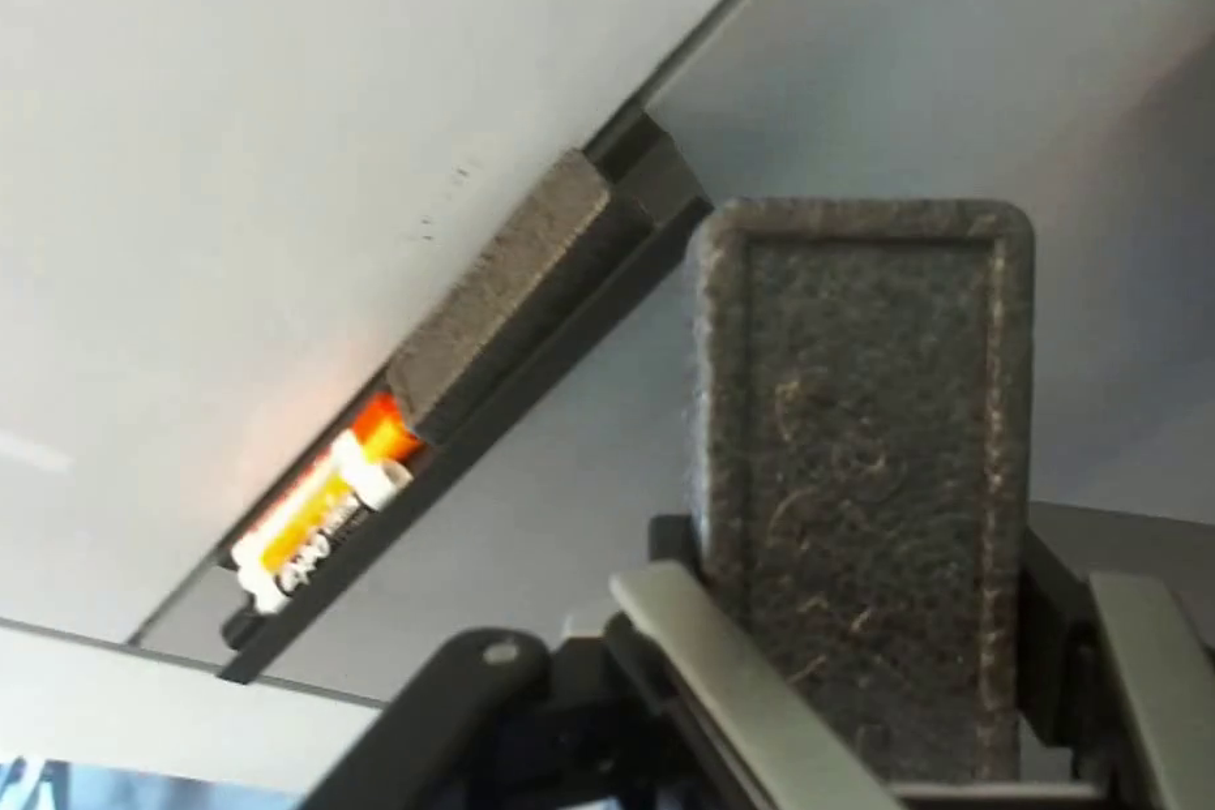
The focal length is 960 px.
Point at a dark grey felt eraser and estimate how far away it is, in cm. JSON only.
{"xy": [860, 292], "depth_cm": 14.0}
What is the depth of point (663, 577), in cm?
13.5
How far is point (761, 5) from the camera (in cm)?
42.5
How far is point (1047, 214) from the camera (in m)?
0.575
